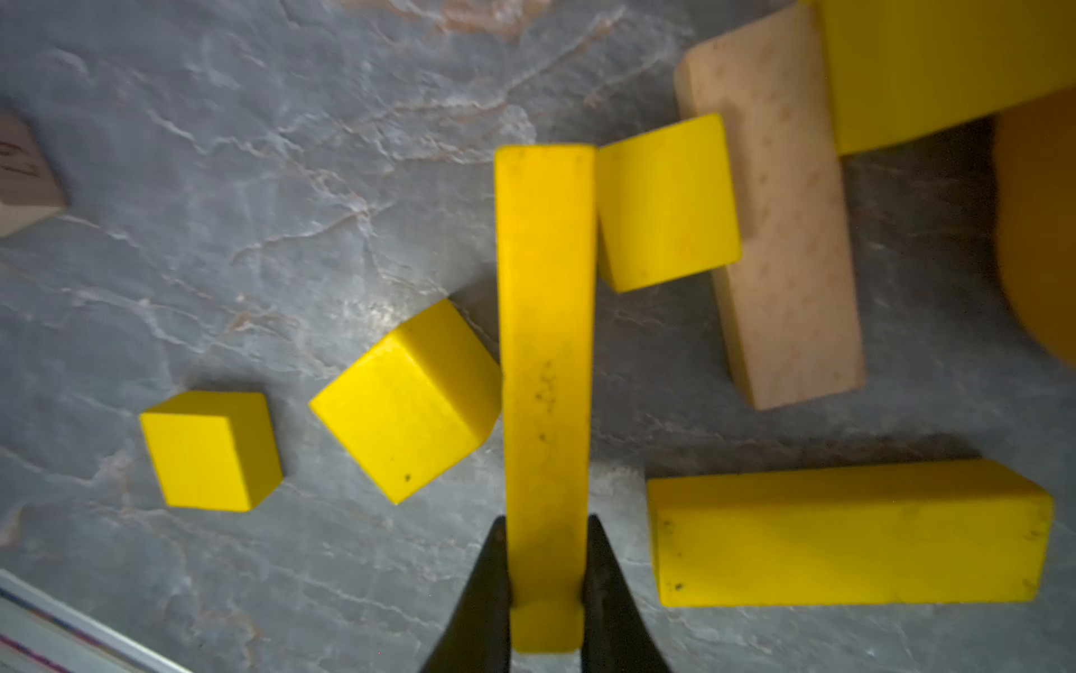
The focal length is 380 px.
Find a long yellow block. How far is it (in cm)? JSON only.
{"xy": [547, 627], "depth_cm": 7.9}
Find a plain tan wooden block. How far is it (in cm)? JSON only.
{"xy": [752, 75], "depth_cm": 7.4}
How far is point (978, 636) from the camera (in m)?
0.11
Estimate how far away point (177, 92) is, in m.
0.10
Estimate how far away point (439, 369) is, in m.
0.08
